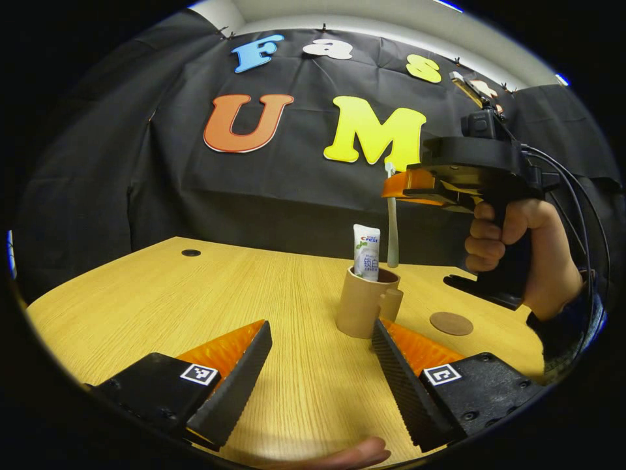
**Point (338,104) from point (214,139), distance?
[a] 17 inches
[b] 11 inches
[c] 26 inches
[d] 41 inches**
a

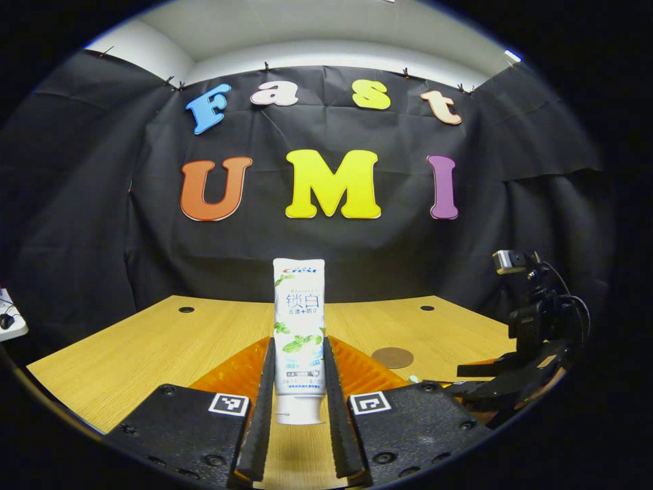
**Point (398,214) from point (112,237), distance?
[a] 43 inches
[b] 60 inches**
a

